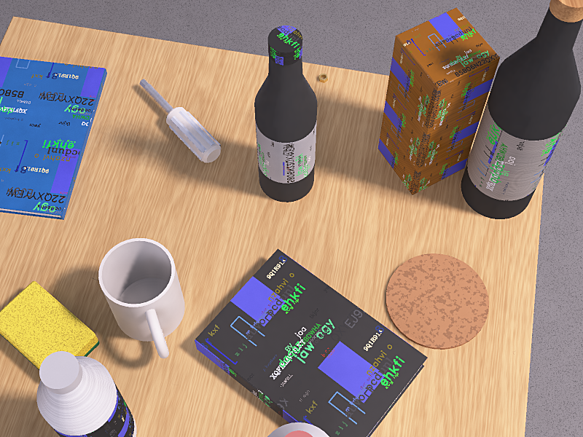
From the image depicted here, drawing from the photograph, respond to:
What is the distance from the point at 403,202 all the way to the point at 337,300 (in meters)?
0.148

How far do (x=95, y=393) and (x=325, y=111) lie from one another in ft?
1.464

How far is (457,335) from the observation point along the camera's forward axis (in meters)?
0.872

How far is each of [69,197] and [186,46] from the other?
0.237m

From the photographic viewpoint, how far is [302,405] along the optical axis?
0.817m

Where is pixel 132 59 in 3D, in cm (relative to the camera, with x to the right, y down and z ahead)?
(-18.7, -18.8, 104.2)

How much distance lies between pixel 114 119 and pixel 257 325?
310mm

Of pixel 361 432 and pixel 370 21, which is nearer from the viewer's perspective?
pixel 361 432

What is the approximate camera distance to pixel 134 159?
3.200 feet

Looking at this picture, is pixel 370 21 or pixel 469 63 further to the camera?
pixel 370 21

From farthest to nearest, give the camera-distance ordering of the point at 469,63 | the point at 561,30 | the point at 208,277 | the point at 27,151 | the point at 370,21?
the point at 370,21 > the point at 27,151 > the point at 208,277 > the point at 469,63 > the point at 561,30

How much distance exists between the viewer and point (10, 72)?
3.348 feet

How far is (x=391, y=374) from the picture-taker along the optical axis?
0.831 m

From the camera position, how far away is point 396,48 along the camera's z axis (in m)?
0.824

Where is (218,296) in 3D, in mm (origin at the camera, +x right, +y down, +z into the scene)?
(-73, 79, 896)

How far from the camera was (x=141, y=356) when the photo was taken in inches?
34.08

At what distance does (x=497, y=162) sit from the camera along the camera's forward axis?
85.4cm
